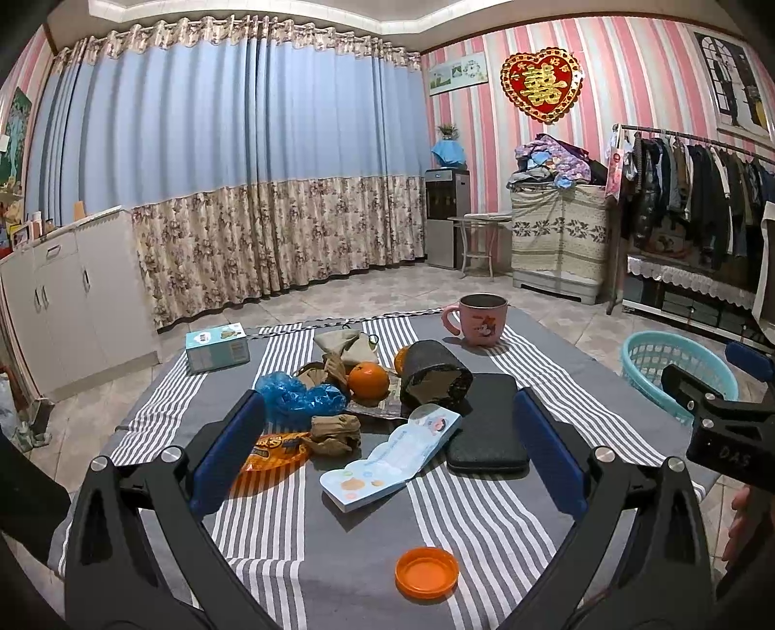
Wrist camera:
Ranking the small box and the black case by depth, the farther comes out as the small box.
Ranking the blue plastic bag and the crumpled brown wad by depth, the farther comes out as the blue plastic bag.
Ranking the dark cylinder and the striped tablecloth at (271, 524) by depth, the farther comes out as the dark cylinder.
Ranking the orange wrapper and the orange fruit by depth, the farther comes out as the orange fruit.
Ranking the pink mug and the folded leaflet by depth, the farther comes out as the pink mug.
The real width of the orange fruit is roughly 5 cm.
